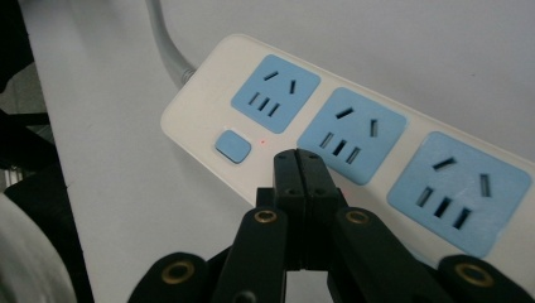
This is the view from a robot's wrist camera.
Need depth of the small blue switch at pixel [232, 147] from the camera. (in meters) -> 0.129 m.
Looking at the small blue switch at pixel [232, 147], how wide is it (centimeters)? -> Probably around 1.1 cm.
